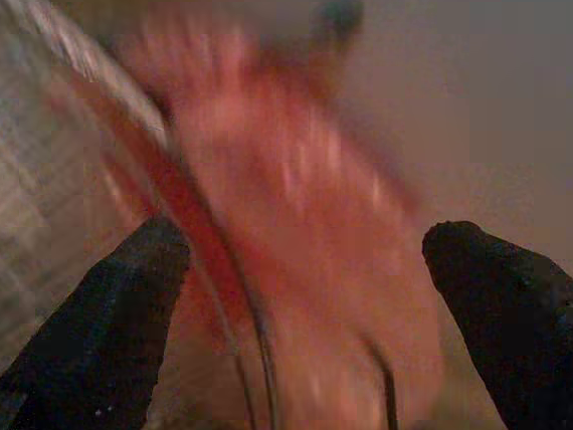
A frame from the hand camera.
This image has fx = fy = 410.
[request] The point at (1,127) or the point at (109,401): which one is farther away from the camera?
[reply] The point at (1,127).
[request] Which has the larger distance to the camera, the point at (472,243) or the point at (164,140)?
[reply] The point at (164,140).
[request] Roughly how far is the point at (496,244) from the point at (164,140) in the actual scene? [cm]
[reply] ~18.1 centimetres.
